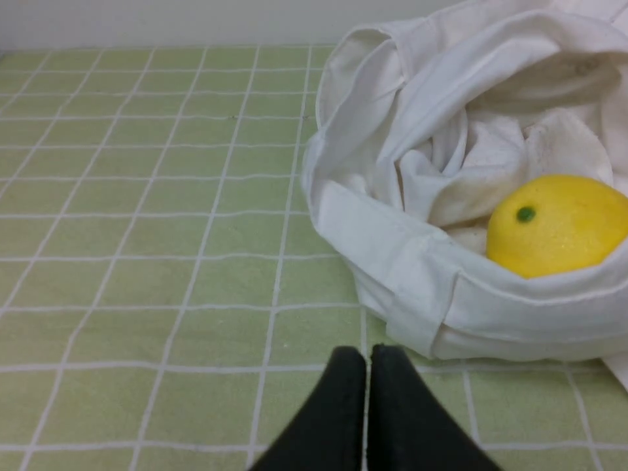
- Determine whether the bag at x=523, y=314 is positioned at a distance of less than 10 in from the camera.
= yes
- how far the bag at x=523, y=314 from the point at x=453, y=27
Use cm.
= 17.2
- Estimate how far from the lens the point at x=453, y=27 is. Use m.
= 0.314
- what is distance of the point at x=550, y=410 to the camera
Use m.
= 0.259
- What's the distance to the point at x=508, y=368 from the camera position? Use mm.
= 277
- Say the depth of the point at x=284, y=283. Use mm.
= 328
